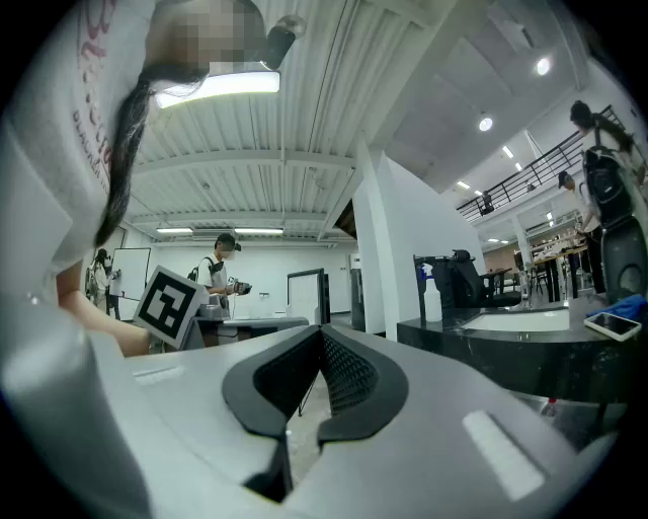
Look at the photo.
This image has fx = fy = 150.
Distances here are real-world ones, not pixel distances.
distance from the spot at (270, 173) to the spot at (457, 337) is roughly 2.66m
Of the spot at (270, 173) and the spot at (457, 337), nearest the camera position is the spot at (457, 337).
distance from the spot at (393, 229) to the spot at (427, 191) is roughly 2.40m
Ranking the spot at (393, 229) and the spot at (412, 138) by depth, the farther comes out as the spot at (412, 138).
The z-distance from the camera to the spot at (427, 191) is 2.67m.
